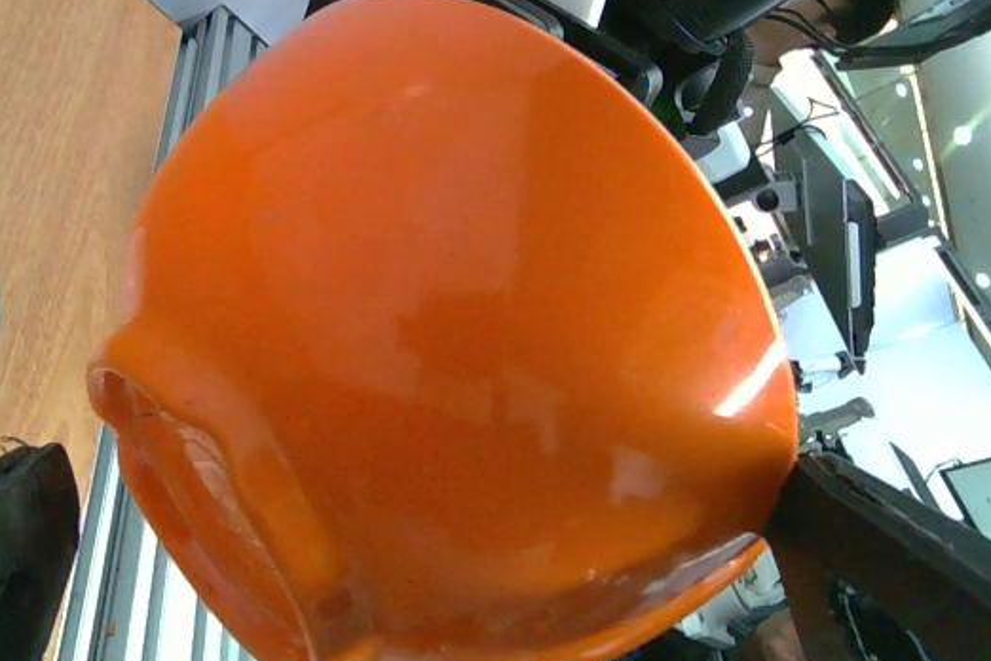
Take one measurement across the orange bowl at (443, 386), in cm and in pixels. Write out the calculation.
Actual span ≈ 9.0 cm
Edges: (234, 85), (637, 644)
Apparent span = √((637 − 234)² + (644 − 85)²) = 689 px
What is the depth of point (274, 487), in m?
0.084
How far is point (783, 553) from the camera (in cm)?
9.1
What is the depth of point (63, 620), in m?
0.326
